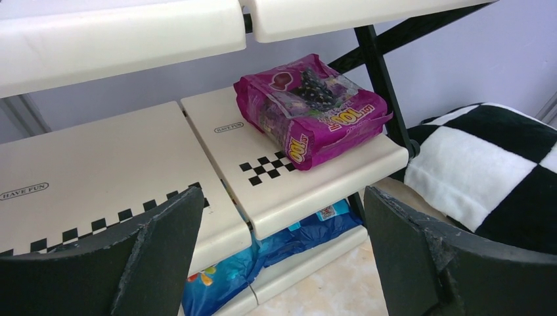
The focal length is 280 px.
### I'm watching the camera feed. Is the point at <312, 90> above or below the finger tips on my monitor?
above

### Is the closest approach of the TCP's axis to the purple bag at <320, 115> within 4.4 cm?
no

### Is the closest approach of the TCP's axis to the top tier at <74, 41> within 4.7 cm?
no

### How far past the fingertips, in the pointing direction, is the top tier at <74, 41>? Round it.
approx. 2 cm

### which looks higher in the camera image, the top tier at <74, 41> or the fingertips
the top tier at <74, 41>

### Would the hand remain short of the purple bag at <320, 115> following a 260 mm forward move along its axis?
no

